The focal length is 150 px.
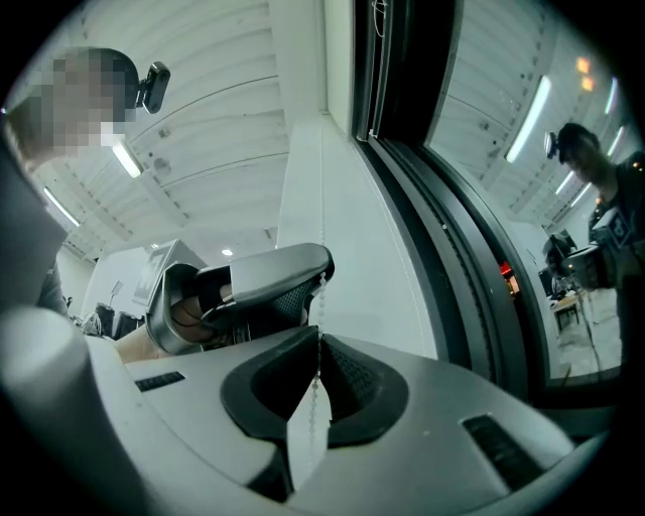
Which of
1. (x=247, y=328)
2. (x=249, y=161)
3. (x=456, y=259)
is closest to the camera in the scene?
(x=247, y=328)

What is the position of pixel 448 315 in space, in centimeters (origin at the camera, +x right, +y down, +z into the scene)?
(18.2, 8.1, 16.5)

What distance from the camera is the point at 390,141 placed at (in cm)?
33.9

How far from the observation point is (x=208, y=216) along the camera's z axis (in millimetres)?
1800

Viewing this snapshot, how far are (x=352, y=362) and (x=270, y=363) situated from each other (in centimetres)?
4.1

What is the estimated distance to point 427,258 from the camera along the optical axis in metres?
0.212

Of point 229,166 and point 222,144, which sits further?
point 229,166

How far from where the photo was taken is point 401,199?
0.280m

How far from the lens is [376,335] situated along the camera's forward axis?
191 mm

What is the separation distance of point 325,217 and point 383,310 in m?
0.203

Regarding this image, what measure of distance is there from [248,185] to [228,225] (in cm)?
60.0

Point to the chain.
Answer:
(319, 312)

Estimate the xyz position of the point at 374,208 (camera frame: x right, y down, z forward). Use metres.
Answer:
(0.121, -0.106, 0.305)

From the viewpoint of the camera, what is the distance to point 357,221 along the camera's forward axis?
0.289 metres

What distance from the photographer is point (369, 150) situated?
39.8cm

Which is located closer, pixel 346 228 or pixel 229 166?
pixel 346 228

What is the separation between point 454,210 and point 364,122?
1.269 ft

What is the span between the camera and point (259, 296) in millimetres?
97
